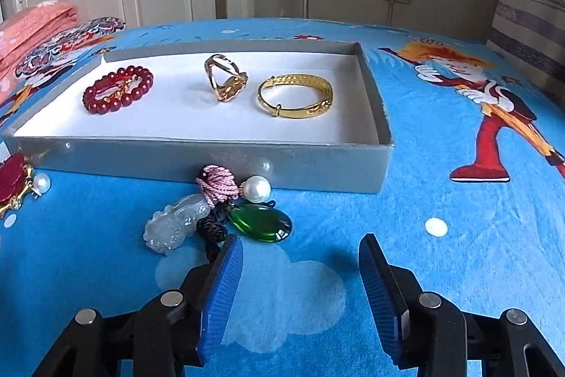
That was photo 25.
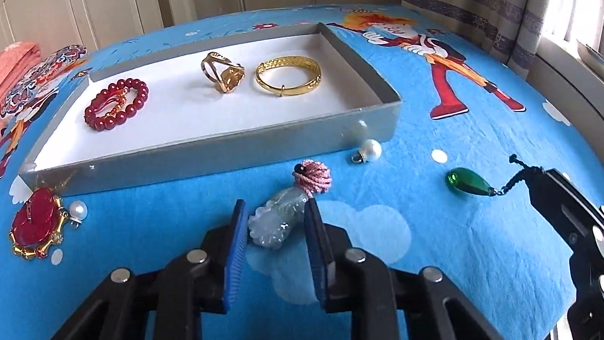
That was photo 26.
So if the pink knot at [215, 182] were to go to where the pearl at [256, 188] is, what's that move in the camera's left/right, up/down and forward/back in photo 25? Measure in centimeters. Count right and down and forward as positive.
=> (1.9, 0.3, 0.6)
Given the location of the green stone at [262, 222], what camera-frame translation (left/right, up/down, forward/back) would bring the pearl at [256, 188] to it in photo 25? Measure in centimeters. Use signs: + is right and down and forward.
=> (0.4, 1.5, -0.9)
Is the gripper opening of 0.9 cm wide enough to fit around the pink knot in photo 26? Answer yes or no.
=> No
